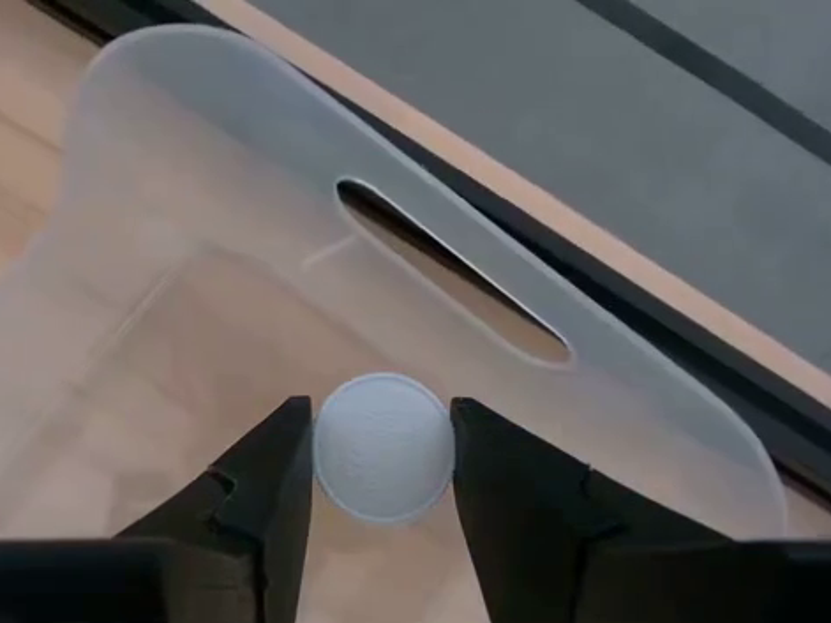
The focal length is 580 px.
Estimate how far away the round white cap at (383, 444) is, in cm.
9.7
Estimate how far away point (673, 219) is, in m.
0.98
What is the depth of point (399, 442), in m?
0.10
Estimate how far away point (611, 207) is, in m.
0.98
